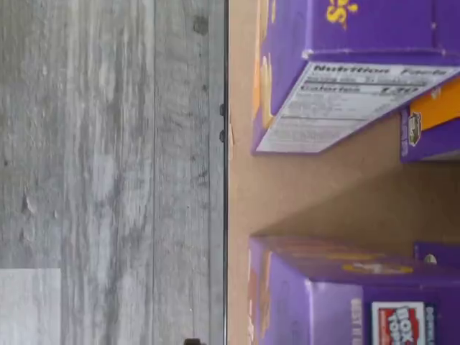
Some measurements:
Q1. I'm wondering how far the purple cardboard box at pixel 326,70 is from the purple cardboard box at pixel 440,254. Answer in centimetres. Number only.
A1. 20

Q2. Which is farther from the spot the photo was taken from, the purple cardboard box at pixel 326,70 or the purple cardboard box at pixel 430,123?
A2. purple cardboard box at pixel 430,123

